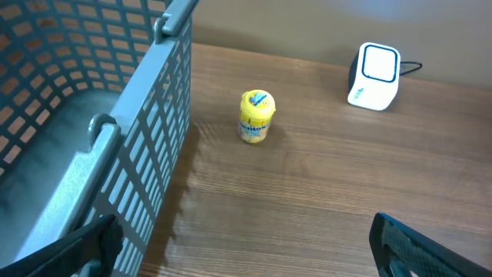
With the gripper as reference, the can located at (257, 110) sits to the right.
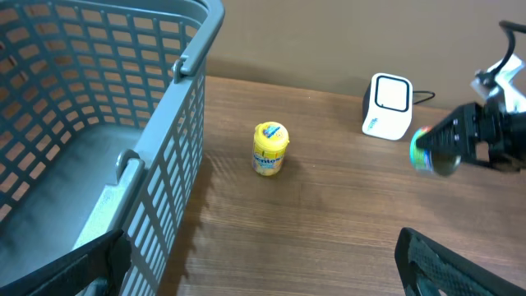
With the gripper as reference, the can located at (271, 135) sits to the right.
